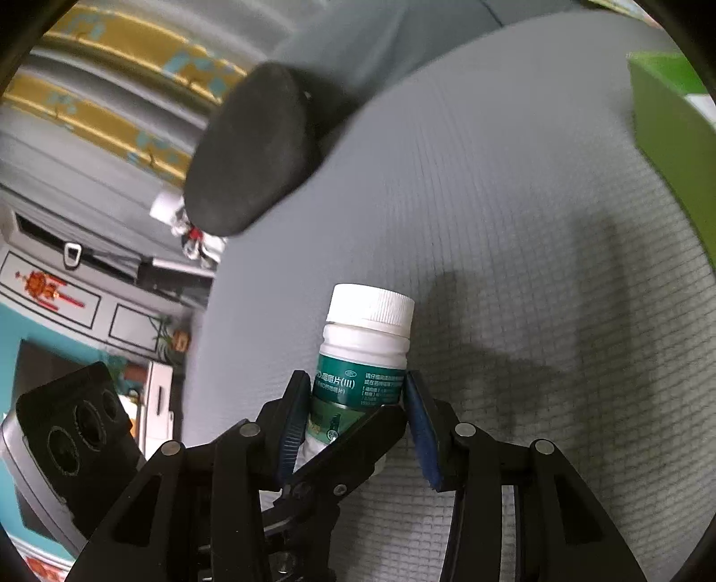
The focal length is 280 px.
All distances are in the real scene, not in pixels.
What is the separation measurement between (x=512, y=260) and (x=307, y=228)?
0.773 ft

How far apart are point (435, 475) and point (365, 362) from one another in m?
0.049

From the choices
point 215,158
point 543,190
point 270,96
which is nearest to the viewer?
point 543,190

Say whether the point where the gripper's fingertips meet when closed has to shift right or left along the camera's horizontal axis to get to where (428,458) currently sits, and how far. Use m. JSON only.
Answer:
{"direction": "right", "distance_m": 0.021}

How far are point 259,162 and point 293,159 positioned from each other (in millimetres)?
62

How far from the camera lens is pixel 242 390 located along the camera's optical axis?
0.265m

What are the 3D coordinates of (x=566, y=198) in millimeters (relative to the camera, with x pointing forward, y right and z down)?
(118, 124, -64)

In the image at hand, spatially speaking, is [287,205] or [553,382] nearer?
[553,382]

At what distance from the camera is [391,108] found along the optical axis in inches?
12.40

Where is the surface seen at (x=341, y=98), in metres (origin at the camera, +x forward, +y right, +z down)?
(0.406, -0.026, -0.387)

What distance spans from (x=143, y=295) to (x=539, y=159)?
2.643 meters

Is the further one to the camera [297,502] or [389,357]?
[389,357]

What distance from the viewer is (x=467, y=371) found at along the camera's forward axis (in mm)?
130

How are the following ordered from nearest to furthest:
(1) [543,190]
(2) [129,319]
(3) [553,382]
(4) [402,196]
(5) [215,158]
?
1. (3) [553,382]
2. (1) [543,190]
3. (4) [402,196]
4. (5) [215,158]
5. (2) [129,319]

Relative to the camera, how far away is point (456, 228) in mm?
169

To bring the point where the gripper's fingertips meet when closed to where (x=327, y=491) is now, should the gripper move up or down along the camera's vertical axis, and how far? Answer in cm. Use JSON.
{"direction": "down", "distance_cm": 2.5}

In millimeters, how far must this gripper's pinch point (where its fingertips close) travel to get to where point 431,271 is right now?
86

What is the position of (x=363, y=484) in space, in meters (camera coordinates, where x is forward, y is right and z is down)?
(0.139, 0.005, 0.104)

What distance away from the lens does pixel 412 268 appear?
0.181m

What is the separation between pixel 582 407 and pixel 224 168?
54.7 centimetres

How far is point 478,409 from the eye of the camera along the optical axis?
11.8 centimetres

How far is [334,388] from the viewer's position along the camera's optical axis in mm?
102

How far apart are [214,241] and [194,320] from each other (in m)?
1.787

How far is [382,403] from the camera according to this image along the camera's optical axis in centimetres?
10.1

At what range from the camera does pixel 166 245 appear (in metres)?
1.299

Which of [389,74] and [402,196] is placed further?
[389,74]

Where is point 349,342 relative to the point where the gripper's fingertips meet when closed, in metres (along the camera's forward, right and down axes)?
(-0.025, -0.003, -0.023)
